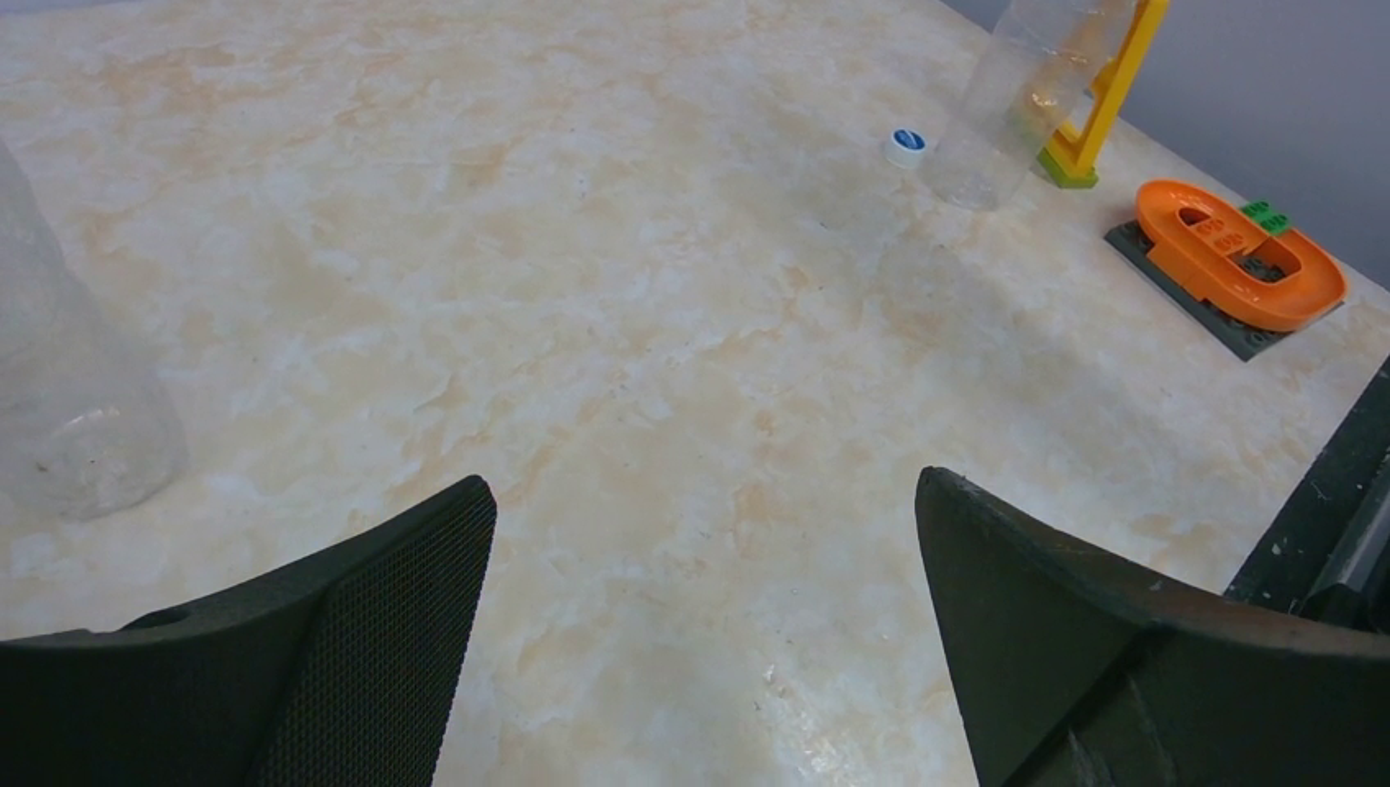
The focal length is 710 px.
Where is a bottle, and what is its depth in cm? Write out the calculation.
Position in the image: (1054, 40)
Edge pixels: (981, 57), (1066, 119)
Apparent size = √((1066 − 981)² + (119 − 57)²) = 105 px
Physical size ≈ 6.8 cm
Depth = focal length × physical size ÷ apparent size = 710 × 6.8 ÷ 105 = 46.0 cm
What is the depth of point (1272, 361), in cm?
47.3
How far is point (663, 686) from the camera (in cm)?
27.8
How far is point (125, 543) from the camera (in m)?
0.271
